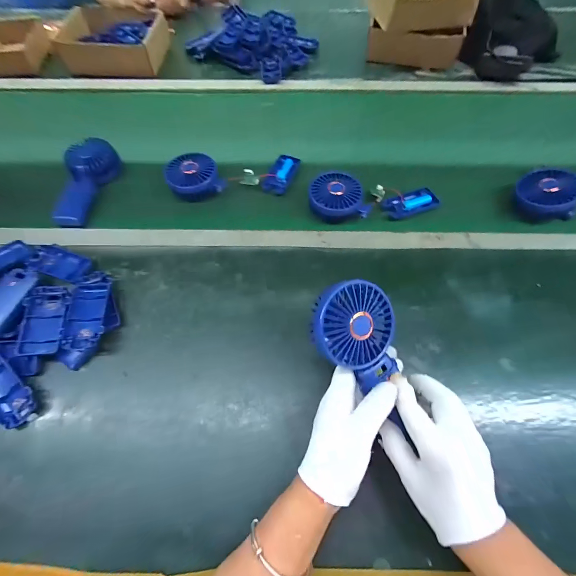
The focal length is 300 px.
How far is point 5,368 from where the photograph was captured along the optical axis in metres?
0.39

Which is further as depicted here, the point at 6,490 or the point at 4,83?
the point at 4,83

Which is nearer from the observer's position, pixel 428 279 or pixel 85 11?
pixel 428 279

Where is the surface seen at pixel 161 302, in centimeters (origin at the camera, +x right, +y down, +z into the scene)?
(-18.2, 2.1, 43.9)

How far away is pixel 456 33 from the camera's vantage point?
64.7cm

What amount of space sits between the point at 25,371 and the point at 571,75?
1192mm

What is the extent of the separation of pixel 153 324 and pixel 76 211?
0.25m

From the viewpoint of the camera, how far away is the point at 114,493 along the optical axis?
344 mm

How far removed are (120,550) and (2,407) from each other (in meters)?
0.23

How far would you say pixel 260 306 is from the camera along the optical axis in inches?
17.30

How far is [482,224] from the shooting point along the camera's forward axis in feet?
2.06

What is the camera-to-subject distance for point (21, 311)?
401mm

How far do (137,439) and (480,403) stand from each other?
1.388ft

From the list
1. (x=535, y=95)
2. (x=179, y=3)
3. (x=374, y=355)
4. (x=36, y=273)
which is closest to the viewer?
(x=374, y=355)

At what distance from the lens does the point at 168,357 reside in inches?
15.94

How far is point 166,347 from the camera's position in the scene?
1.345 ft

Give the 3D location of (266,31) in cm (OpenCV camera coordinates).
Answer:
(-5.5, -64.3, 76.6)

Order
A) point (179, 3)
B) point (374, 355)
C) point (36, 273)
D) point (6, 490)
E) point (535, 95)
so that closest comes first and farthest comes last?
point (374, 355) → point (6, 490) → point (36, 273) → point (535, 95) → point (179, 3)

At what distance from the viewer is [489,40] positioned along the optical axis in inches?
26.88

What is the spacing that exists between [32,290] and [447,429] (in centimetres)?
53.0

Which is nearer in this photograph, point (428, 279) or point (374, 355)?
point (374, 355)

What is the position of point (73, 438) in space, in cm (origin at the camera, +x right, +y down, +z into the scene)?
(-25.9, 18.2, 36.9)

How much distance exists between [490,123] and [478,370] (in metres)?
0.61
